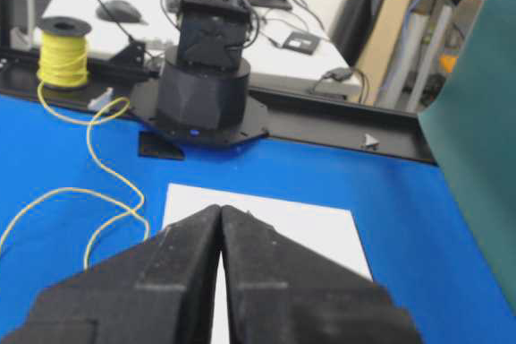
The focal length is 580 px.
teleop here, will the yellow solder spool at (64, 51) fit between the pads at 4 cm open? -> no
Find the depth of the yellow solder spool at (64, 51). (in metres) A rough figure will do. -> ~0.71 m
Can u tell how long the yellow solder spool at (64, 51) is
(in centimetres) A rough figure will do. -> ~9 cm
